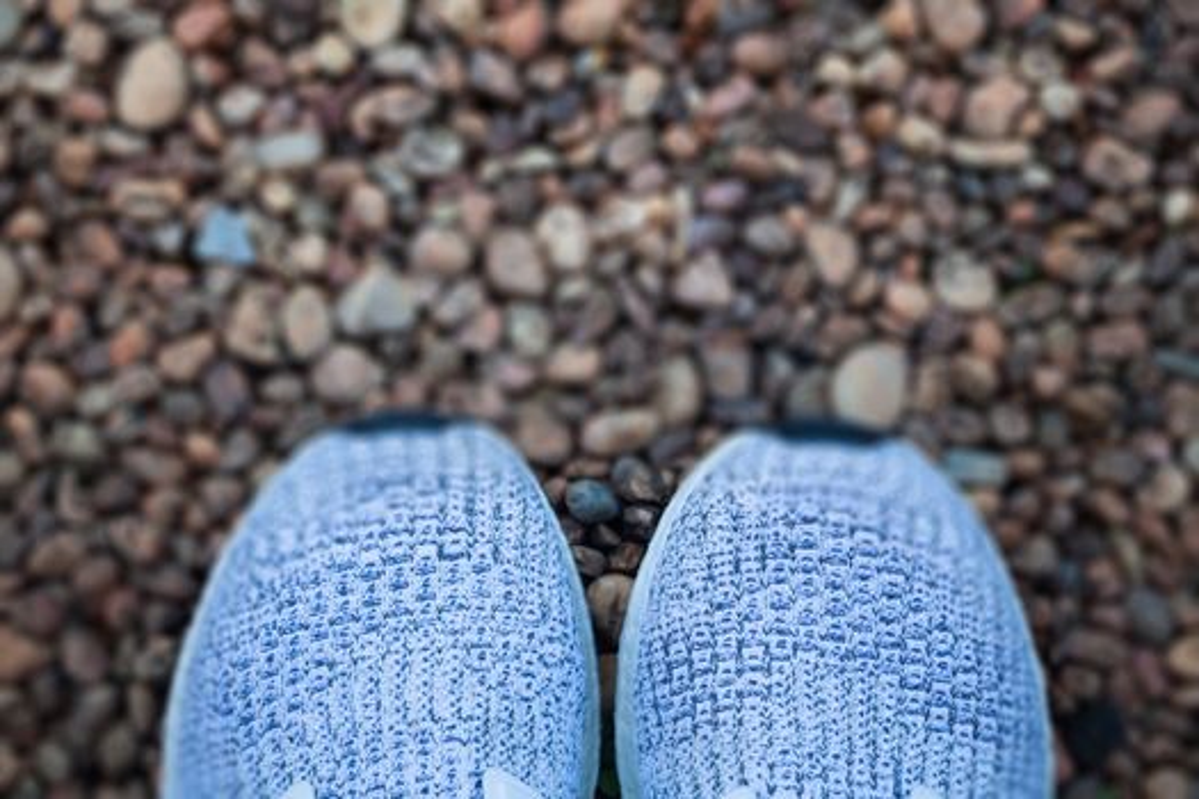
**How far off is the pebble located at (x=151, y=85) from whoever took this picture? I need it in inches. Spell it out.**
Twenty-four inches.

**What distance separates the pebble located at (x=151, y=85) from point (x=572, y=126)? I need it in inches. Spell it out.**
Four inches.

**How far away does point (x=122, y=60) sit from the point where this was shot? I need it in inches. Spell it out.**
Twenty-four inches.

